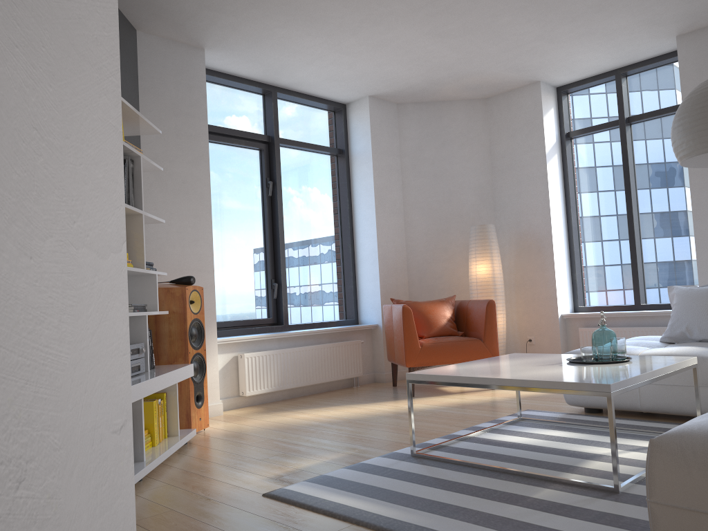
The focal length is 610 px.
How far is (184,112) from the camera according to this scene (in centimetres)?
490

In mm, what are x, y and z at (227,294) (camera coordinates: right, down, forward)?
(-1150, 261, 5588)

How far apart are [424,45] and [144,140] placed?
246 centimetres

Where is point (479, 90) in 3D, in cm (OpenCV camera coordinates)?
(133, -185, 648)

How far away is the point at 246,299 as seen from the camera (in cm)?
572

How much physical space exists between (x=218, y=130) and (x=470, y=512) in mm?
4259

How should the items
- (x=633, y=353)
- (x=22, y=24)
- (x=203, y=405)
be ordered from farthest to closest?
(x=203, y=405)
(x=633, y=353)
(x=22, y=24)

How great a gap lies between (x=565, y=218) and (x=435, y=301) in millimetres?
1782

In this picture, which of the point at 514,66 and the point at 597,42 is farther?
the point at 514,66

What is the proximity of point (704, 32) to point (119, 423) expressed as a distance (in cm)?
613

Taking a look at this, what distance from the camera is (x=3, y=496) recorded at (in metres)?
0.25

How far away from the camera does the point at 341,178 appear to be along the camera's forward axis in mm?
6661

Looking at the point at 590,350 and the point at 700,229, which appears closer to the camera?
the point at 590,350

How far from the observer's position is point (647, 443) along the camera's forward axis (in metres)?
3.20

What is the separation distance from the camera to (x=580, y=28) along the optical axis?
5.09 m

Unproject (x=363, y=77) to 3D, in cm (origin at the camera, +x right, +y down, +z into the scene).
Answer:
(9, -182, 591)

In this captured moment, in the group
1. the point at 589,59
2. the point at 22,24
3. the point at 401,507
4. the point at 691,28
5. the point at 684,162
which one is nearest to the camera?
the point at 22,24

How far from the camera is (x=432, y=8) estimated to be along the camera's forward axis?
15.1 feet

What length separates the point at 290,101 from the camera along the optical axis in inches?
248

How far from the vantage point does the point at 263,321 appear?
19.0ft

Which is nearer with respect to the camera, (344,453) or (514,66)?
(344,453)

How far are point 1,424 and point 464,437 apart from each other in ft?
11.5

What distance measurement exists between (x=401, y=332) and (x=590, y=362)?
7.44ft
